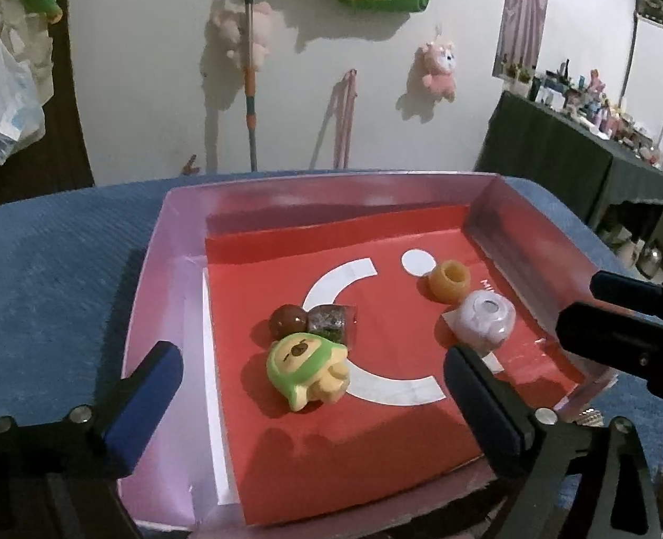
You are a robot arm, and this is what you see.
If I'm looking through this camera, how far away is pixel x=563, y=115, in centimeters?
Around 110.8 cm.
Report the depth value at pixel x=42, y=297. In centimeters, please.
Maybe 20.5 cm.
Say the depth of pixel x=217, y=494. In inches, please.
Somewhere near 5.3 in.
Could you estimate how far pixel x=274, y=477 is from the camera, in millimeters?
I'd say 147 mm.
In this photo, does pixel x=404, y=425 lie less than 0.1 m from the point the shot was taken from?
no
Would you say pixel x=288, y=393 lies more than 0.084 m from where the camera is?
yes
